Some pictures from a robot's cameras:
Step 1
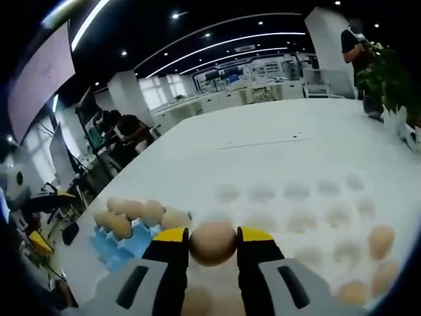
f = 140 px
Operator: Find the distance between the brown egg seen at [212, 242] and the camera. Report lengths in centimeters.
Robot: It's 9.0 cm away.
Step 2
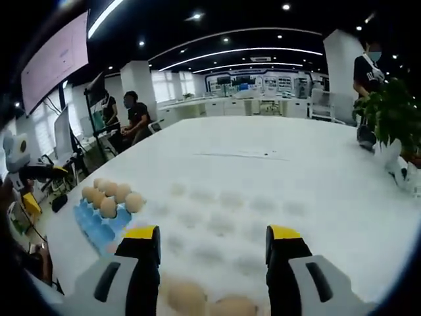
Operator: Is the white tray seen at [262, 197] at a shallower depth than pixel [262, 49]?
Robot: yes
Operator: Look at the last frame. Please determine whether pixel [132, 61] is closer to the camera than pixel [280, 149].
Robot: no
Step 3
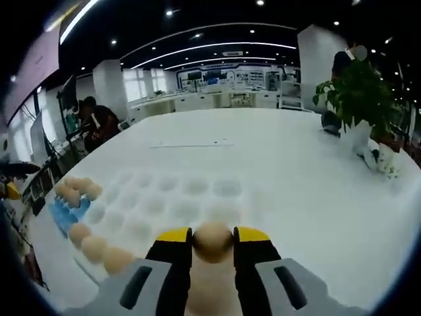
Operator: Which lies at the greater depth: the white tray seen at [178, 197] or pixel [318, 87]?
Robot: Pixel [318, 87], by depth.
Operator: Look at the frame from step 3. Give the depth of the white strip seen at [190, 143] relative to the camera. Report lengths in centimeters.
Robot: Somewhere near 44.4 cm.
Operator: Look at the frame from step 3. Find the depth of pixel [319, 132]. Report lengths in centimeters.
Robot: Roughly 45.5 cm.
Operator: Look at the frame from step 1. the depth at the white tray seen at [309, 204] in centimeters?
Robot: Looks like 14.6 cm.
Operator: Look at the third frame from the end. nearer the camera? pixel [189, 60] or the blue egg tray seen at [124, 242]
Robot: That would be the blue egg tray seen at [124, 242].
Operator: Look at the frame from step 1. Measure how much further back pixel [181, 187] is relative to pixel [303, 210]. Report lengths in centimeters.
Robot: by 16.5 cm
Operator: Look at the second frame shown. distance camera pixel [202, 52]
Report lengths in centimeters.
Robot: Roughly 390.9 cm.
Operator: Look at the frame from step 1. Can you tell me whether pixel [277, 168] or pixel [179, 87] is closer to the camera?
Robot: Going with pixel [277, 168].
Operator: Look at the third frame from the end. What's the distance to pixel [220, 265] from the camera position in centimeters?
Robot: About 11.8 cm from the camera.
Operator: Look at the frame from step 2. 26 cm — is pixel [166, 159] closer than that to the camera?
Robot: no
